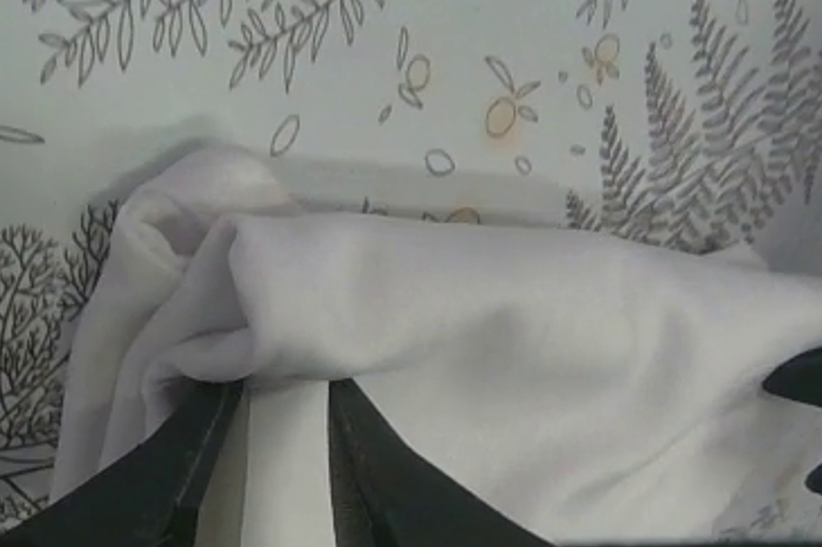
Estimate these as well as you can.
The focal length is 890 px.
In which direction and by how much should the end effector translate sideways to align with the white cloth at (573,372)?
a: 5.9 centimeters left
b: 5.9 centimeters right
b
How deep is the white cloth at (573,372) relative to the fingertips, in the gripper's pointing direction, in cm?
2.0 centimeters
